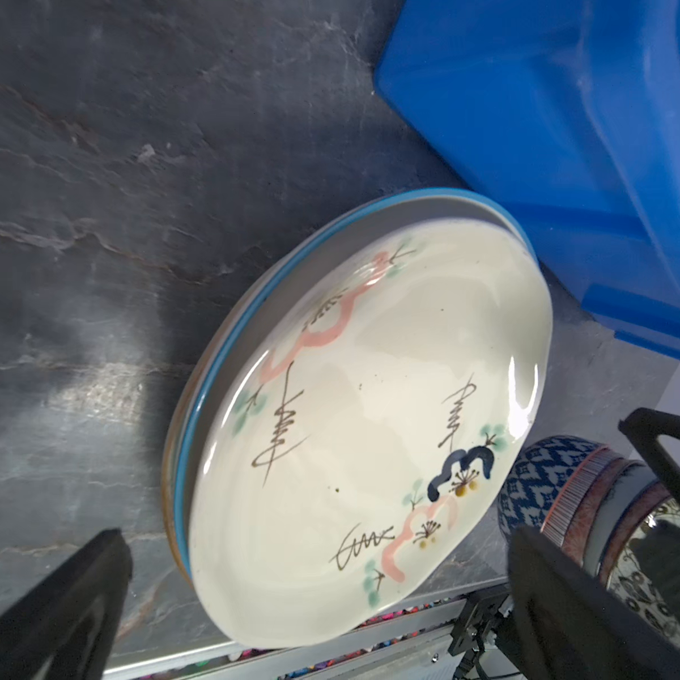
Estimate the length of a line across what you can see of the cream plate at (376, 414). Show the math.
Actual size ≈ 18.8 cm
Edge pixels: (217, 624), (520, 241)
Size in pixels = sqrt((520 - 217)^2 + (624 - 241)^2) = 488 px
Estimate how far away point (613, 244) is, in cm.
17.7
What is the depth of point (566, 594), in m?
0.073
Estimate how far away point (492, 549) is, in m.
0.396
